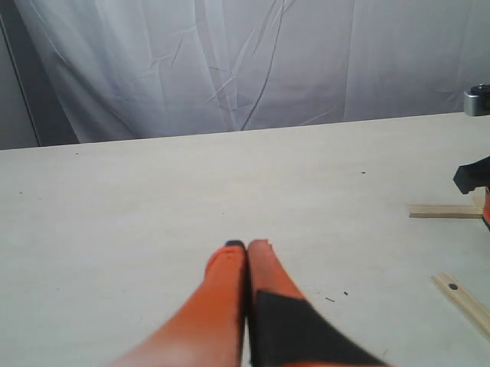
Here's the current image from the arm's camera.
Prompt: Pulling the holed stick located at 463,300 toward the side edge of the photo it's farthest from: left or right?
A) right B) left
Response: B

Prompt: If a printed copy of the photo were rotated by 180 degrees once, where would the holed stick located at 463,300 be, right or left?
A) left B) right
Response: A

Prompt: Seen from the wrist camera, if the arm fetches the plain stick located at 445,210 and brings it back to the gripper's starting point, is the trip out a move to the left?
A) yes B) no
Response: B

